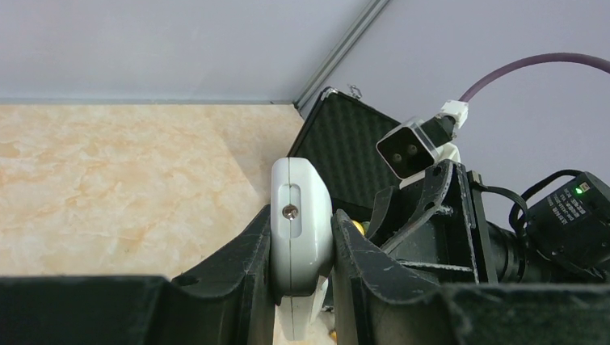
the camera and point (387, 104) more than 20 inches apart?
Yes
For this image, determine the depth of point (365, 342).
About 6.4 centimetres
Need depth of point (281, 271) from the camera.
About 11.0 centimetres
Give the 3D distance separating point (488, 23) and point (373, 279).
About 78.7 centimetres
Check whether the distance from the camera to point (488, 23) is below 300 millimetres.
No
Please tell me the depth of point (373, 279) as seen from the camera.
About 7.6 centimetres
